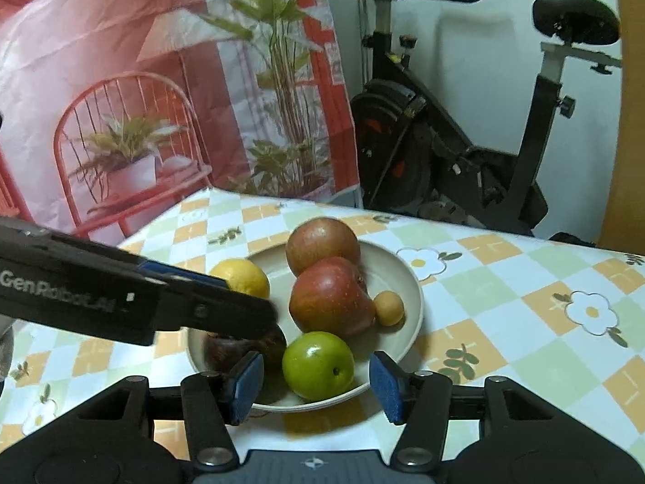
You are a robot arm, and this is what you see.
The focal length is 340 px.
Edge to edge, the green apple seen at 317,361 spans 0.04 m.
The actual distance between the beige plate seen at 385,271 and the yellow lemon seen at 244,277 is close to 0.12 m.
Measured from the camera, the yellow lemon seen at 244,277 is 0.26 m away.
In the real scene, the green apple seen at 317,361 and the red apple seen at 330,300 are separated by 0.04 m, point to point.
